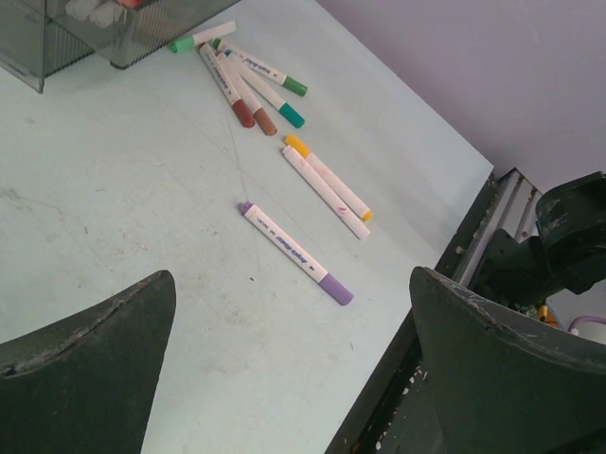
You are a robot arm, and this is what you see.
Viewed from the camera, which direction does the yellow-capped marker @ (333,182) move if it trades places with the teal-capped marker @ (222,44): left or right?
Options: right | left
left
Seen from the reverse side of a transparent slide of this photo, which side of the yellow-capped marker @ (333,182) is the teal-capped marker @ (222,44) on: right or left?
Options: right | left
right
